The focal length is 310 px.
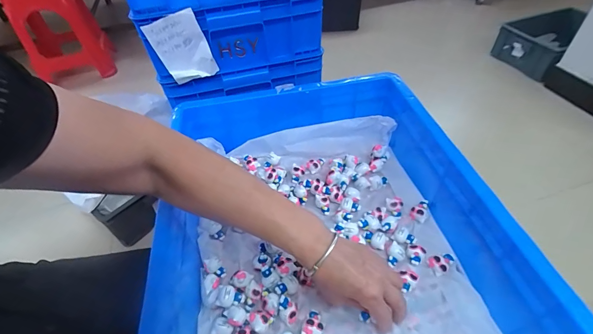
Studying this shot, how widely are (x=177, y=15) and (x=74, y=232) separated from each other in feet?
3.64

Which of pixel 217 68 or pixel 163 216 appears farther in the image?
pixel 217 68

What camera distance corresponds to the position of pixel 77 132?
245 mm

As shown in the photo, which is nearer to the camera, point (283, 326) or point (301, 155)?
point (283, 326)

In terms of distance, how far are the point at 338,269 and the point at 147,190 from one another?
0.22m

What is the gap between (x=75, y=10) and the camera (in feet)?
6.03

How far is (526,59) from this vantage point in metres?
1.50

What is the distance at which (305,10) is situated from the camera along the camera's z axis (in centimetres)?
67.6

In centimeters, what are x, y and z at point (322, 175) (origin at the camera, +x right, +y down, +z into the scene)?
(4.8, 1.5, 57.4)

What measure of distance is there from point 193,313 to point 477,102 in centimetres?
194.5

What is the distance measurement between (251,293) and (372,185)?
0.26 metres

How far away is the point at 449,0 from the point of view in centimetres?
235.9

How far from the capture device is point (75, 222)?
1.29m

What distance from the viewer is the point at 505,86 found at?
1.63 m

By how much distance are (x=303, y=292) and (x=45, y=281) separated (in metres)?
0.34

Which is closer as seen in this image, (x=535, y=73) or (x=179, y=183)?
(x=179, y=183)

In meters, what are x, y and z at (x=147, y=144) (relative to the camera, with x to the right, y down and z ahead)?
(-0.138, -0.021, 0.286)

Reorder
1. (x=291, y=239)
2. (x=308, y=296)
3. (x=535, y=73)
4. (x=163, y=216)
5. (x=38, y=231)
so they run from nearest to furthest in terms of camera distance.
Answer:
(x=291, y=239) → (x=163, y=216) → (x=308, y=296) → (x=38, y=231) → (x=535, y=73)

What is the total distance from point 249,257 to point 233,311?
3.59 inches

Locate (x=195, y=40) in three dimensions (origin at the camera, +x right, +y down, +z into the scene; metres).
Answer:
(-0.213, -0.267, 0.653)

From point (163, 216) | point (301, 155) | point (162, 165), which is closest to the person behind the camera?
point (162, 165)

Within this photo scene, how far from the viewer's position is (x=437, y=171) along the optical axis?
465 millimetres

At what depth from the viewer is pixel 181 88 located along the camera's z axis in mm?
726
